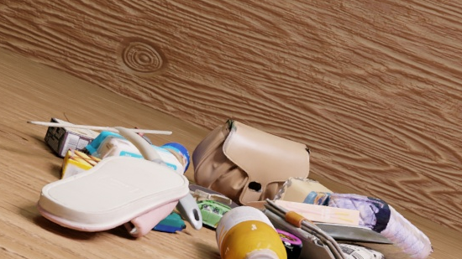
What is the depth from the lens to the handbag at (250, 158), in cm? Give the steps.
Opposite edges: (201, 141), (306, 177)
Physical span parallel to the image plane ~ 19.9 cm
Apparent span = sqrt((306 - 201)**2 + (177 - 141)**2) = 111 px
Focal length ~ 770 px
Depth = focal length * physical span / apparent span = 770 * 19.9 / 111 = 138.0 cm
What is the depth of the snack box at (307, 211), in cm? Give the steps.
Opposite edges: (265, 201), (359, 213)
Physical span parallel to the image plane ~ 14.6 cm
Apparent span = sqrt((359 - 265)**2 + (213 - 201)**2) = 95 px
Depth = focal length * physical span / apparent span = 770 * 14.6 / 95 = 118.3 cm
